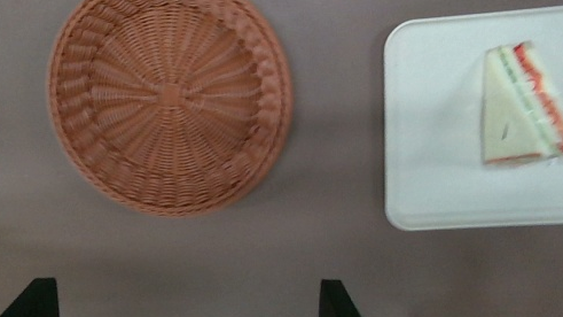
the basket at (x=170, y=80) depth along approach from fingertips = 41.1 centimetres
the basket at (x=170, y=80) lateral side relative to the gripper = Left
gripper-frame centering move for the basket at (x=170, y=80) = 5.5 centimetres left and 6.4 centimetres up
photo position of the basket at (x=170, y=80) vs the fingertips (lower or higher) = Higher
